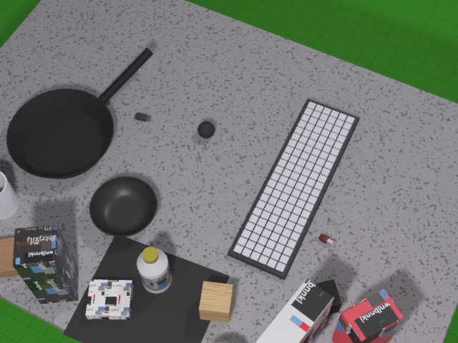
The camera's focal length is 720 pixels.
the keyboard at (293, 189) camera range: 1.6 meters
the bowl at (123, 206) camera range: 1.6 meters
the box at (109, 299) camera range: 1.4 meters
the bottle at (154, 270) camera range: 1.4 meters
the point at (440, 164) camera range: 1.6 meters
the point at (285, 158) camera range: 1.6 meters
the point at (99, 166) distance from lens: 1.6 meters
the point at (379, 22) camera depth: 2.7 meters
